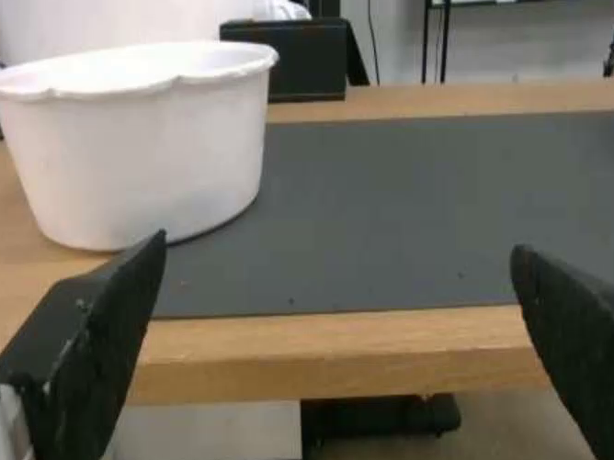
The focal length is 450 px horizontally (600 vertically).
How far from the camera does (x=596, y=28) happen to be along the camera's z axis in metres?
2.945

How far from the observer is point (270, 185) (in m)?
0.435

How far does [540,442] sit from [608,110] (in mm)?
860

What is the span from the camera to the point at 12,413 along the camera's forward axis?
0.072 m

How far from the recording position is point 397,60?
302.3cm

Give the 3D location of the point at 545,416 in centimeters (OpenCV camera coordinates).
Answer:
(71.5, 42.0, 131.8)

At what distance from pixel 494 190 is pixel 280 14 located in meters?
0.471

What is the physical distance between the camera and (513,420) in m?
1.307

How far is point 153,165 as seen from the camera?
30.8 cm

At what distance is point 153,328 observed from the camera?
0.889 ft

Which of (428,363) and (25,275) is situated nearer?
(428,363)

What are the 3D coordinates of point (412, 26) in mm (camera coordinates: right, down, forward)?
(682, -991, 2949)

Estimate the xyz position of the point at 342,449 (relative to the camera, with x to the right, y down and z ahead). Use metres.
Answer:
(0.099, 0.465, 1.237)

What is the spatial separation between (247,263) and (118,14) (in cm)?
66.2

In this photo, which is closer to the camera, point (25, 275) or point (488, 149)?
point (25, 275)

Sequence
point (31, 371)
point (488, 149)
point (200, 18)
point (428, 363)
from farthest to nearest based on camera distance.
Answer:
point (200, 18) → point (488, 149) → point (428, 363) → point (31, 371)

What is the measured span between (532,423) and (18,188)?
1.356m

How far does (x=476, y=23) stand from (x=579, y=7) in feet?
2.142

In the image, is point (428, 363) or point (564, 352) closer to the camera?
point (564, 352)

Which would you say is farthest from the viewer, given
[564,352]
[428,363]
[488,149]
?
[488,149]

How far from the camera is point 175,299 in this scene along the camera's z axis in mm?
287

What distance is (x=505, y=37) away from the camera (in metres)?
2.957

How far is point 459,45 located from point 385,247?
9.647ft
